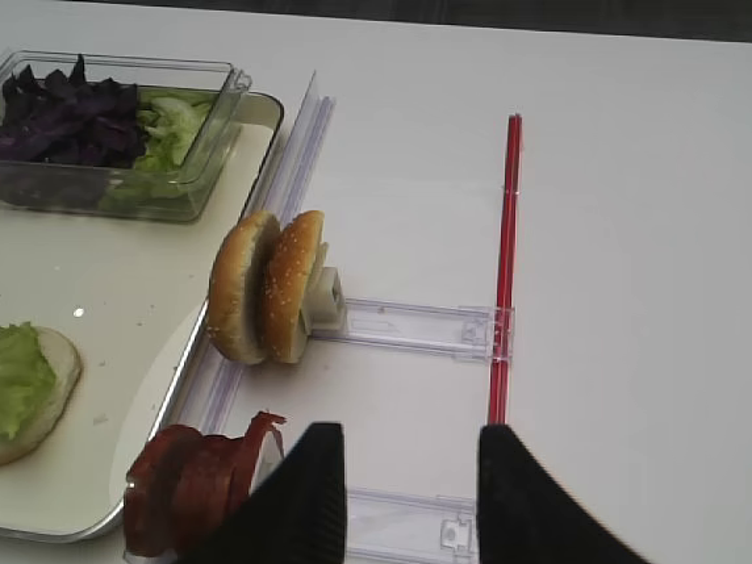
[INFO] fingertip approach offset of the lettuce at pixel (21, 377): 22 centimetres
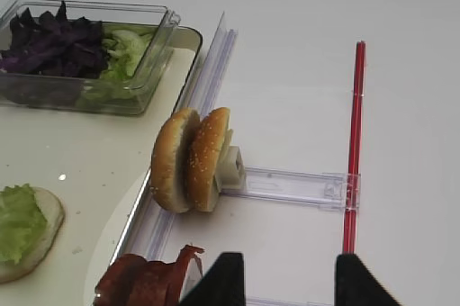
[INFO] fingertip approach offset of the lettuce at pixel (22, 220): 22 centimetres
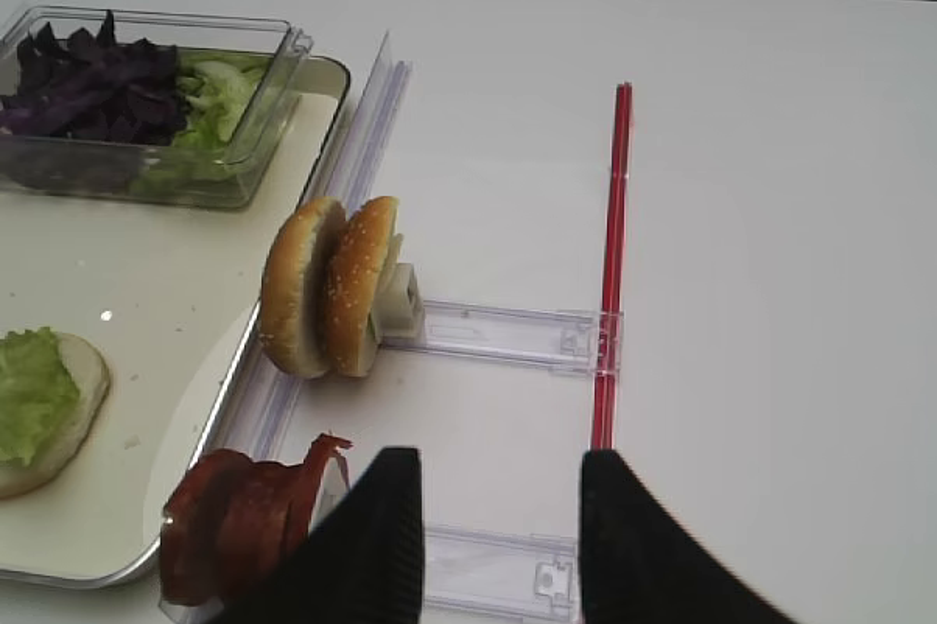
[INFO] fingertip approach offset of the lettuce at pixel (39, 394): 22 centimetres
